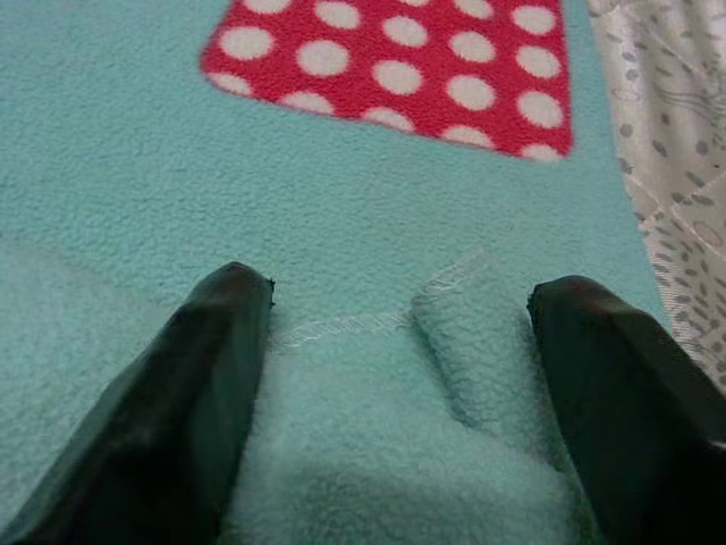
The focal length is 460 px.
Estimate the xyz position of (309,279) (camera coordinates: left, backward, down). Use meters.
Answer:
(0.013, -0.111, 0.003)

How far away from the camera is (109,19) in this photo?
149 millimetres

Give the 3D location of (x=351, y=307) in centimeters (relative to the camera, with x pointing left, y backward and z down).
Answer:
(0.3, -10.9, 0.9)

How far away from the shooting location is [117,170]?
0.388 feet

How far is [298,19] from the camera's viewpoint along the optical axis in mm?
170

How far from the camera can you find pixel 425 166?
0.142 metres

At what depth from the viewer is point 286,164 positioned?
13.1cm

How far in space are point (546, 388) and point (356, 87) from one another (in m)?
0.114

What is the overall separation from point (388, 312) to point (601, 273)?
2.63 inches

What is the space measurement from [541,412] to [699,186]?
135 mm

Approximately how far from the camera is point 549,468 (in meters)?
0.082

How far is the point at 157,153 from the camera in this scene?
0.124 metres

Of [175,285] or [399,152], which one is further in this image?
[399,152]

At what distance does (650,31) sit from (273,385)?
0.824 ft

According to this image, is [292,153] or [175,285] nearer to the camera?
[175,285]

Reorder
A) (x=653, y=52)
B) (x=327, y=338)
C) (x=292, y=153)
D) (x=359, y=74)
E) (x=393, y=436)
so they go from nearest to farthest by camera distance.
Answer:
(x=393, y=436) < (x=327, y=338) < (x=292, y=153) < (x=359, y=74) < (x=653, y=52)

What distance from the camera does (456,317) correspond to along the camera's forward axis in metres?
0.097

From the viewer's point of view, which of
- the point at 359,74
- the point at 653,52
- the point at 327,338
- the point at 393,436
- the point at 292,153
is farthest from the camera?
the point at 653,52

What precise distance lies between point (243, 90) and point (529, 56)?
117mm

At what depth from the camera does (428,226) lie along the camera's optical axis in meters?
0.128

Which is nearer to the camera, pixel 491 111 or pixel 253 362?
pixel 253 362

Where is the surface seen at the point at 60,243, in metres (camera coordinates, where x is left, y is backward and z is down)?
(0.068, -0.104, -0.005)

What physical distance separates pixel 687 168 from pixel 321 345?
16.1 centimetres
